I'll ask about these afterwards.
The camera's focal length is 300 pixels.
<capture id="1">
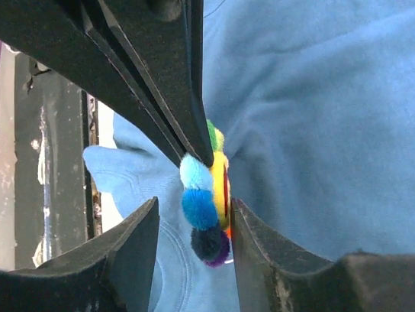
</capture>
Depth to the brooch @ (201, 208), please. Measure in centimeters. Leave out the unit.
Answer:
11.7
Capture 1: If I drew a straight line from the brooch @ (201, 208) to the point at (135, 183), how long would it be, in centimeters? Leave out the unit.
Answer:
14.2
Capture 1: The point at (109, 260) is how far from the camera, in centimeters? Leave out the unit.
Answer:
7.5
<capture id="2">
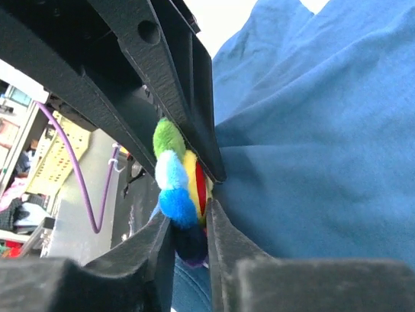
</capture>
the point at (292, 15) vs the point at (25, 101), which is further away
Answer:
point at (25, 101)
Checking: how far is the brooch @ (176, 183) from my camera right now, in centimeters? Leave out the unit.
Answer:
12.4
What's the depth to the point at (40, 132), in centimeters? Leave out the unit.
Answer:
243.0
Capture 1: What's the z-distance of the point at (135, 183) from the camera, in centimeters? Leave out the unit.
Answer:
24.7
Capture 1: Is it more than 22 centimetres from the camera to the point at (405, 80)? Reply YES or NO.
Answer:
NO
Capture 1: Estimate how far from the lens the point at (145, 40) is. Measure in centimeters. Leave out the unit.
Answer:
7.6
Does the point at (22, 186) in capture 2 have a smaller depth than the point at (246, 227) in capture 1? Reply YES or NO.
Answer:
NO
